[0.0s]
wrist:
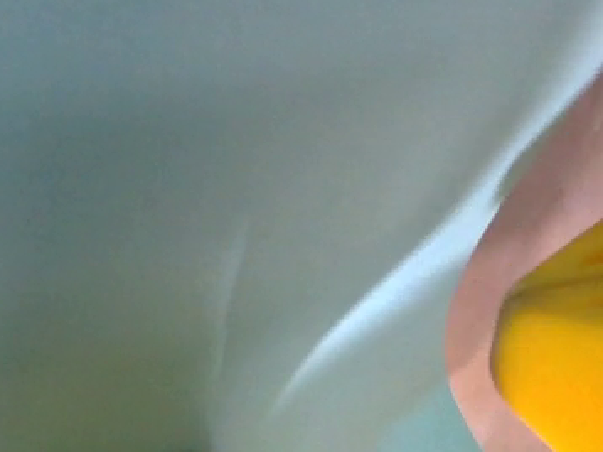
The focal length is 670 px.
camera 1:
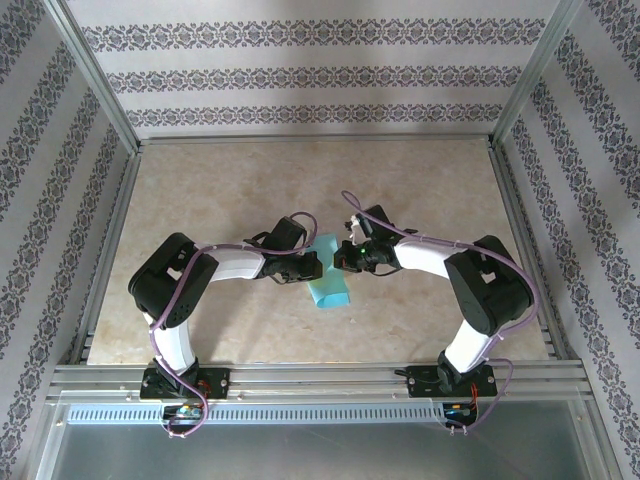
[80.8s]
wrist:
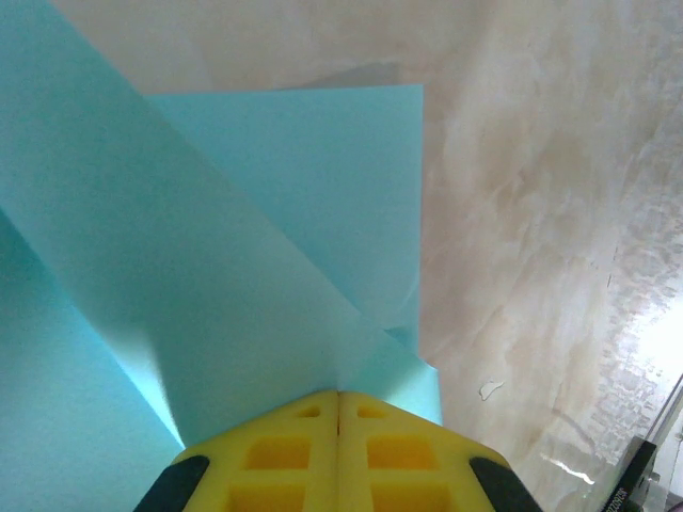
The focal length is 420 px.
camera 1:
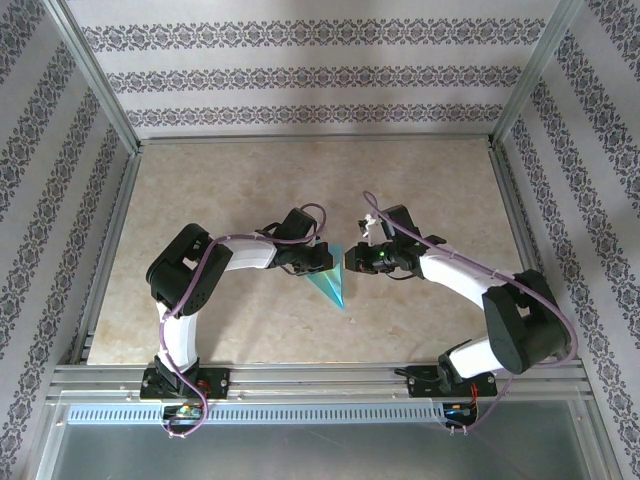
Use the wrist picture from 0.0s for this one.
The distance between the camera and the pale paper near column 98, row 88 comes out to 0.071 meters.
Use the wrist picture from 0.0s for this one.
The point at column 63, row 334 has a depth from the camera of 0.072 meters.
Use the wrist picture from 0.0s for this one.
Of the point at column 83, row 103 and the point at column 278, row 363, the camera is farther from the point at column 278, row 363.
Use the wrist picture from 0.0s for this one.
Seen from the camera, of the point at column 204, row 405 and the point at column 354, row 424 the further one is the point at column 354, row 424.
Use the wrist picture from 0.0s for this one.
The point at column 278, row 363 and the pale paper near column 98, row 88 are 0.049 meters apart.
